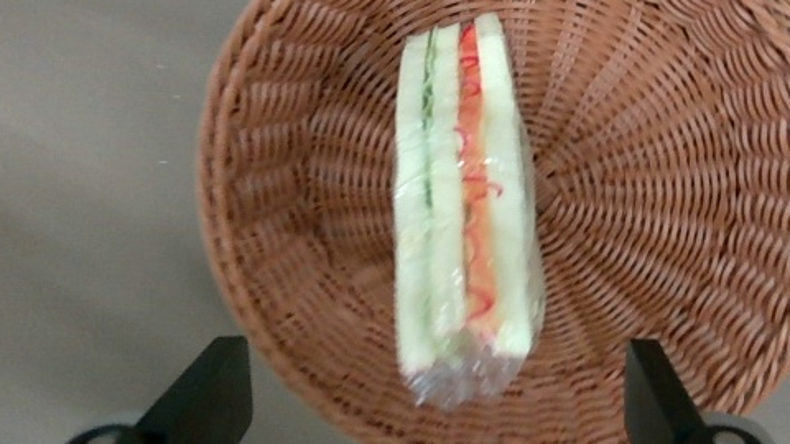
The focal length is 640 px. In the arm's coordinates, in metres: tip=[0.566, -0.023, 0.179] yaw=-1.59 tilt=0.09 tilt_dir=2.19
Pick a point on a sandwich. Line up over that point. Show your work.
Sandwich: pixel (461, 217)
Spot straight below the gripper: (469, 245)
Gap right in the image: about -0.003 m
Gap up in the image: about 0.007 m
Image right, in the arm's axes = (cos(yaw), sin(yaw)) = (cos(-1.59), sin(-1.59)) = (-0.019, -1.000)
Image up, in the arm's axes = (-sin(yaw), cos(yaw)) = (1.000, -0.019)
Move = gap right * image right + gap up * image up = -0.003 * (-0.019, -1.000) + 0.007 * (1.000, -0.019) = (0.007, 0.003) m
New position = tip + move = (0.566, -0.023) + (0.007, 0.003) = (0.573, -0.020) m
Length of the move = sqrt(0.007^2 + 0.003^2) = 0.008 m
Lined up before moving (within 0.02 m)? 0.008 < 0.02, so yes
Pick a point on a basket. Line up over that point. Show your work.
Basket: pixel (734, 152)
Spot straight below the gripper: (469, 245)
Gap right in the image: about 0.122 m
Gap up in the image: about 0.013 m
Image right, in the arm's axes = (cos(yaw), sin(yaw)) = (cos(-1.59), sin(-1.59)) = (-0.019, -1.000)
Image up, in the arm's axes = (-sin(yaw), cos(yaw)) = (1.000, -0.019)
Move = gap right * image right + gap up * image up = 0.122 * (-0.019, -1.000) + 0.013 * (1.000, -0.019) = (0.011, -0.122) m
New position = tip + move = (0.566, -0.023) + (0.011, -0.122) = (0.577, -0.145) m
Length of the move = sqrt(0.011^2 + (-0.122)^2) = 0.122 m
Lined up before moving (within 0.02 m)? 0.122 >= 0.02, so no
